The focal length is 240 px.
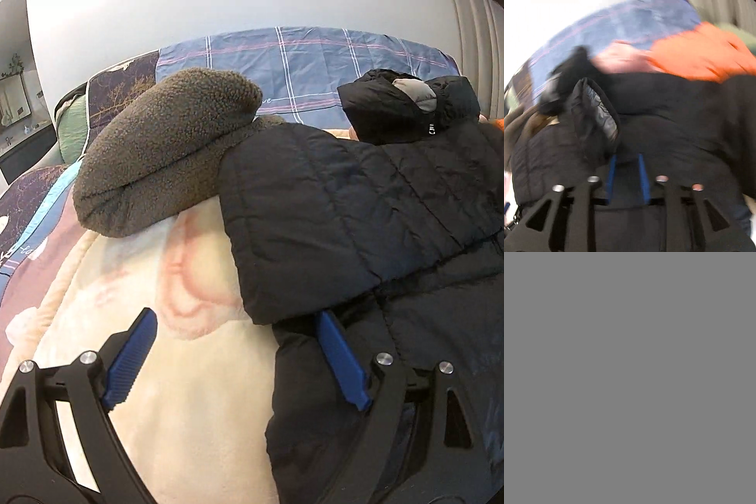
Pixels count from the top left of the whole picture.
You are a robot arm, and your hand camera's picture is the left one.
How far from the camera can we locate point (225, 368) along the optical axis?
0.449 ft

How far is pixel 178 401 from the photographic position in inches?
4.92

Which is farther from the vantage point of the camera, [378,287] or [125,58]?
[125,58]

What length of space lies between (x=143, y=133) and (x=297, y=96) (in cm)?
77.2

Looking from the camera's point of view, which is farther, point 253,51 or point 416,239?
point 253,51

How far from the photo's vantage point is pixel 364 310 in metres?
0.119

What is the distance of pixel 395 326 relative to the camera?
0.109 m

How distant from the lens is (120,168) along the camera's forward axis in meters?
0.213

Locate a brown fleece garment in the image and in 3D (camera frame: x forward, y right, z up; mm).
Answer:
[166,152], at (224, -89, 105)

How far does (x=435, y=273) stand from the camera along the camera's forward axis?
0.123m

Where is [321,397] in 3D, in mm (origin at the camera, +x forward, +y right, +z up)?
(91, 32, -66)

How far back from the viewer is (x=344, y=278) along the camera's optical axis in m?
0.117

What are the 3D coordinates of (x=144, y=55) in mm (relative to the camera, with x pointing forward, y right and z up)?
(732, -475, 901)

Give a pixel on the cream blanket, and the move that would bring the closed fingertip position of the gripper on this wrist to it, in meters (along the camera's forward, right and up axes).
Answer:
(166, 387), offset (0.002, -0.047, -0.058)

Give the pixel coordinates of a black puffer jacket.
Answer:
(371,216)

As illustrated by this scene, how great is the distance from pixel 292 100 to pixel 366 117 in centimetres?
63.8

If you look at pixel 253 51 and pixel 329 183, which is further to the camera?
pixel 253 51

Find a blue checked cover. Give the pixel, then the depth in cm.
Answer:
(313, 66), 71.6 cm

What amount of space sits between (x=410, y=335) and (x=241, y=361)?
0.101 metres

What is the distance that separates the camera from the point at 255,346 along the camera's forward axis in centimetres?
14.4

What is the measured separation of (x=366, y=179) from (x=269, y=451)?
0.182 meters
